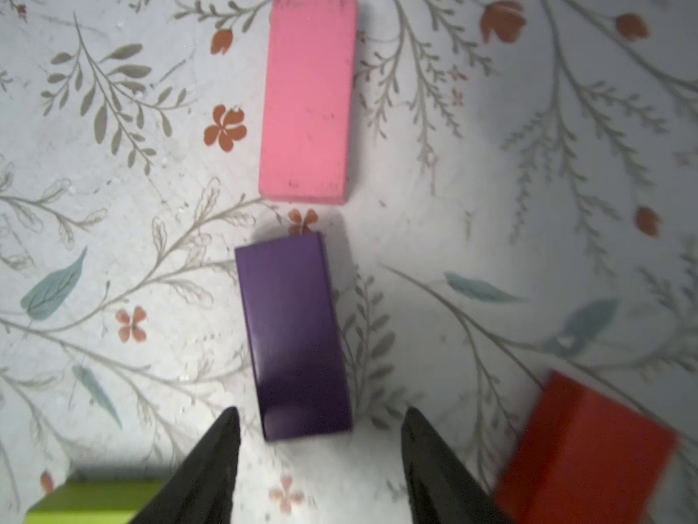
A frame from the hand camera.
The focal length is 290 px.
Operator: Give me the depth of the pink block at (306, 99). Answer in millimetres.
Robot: 90 millimetres
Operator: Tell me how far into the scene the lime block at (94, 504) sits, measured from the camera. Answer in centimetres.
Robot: 9.5 centimetres
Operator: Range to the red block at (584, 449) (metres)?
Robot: 0.092 metres
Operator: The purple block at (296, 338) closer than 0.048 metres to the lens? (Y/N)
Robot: N
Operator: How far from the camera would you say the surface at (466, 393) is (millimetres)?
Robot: 105 millimetres
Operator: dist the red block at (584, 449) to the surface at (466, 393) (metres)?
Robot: 0.032 metres
